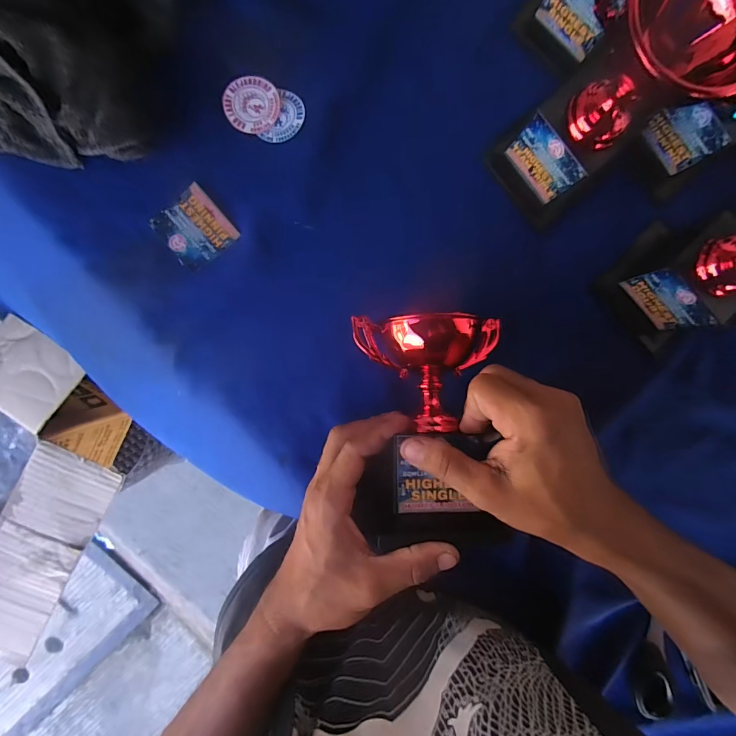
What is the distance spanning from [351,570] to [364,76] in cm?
37.4

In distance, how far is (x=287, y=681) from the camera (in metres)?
0.255

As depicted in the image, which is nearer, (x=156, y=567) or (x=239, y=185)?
(x=239, y=185)

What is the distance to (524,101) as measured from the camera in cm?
31.1

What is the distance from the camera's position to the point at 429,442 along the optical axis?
24.7cm

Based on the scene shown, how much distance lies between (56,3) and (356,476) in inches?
14.40

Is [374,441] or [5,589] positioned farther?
[5,589]

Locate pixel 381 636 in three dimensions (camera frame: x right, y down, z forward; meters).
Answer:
(0.010, 0.191, 0.270)

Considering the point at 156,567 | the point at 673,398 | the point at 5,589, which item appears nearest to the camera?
the point at 673,398

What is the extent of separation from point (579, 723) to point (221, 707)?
8.32 inches

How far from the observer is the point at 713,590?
0.230 m

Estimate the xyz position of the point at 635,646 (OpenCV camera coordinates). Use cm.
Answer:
(23.7, 24.7, 33.7)

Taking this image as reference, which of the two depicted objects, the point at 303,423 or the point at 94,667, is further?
the point at 94,667

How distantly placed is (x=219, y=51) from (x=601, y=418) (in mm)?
449

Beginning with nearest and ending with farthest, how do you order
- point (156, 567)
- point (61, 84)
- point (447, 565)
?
point (447, 565) → point (61, 84) → point (156, 567)

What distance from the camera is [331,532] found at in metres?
0.240

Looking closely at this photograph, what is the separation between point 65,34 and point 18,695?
1.948 m

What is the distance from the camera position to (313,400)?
31.9 centimetres

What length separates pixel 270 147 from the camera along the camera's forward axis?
1.020 feet

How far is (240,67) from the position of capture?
12.18 inches

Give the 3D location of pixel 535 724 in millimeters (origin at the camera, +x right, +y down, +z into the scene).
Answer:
(89, 191, 203)

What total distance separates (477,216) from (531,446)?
0.209 meters

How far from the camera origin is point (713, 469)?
1.155ft
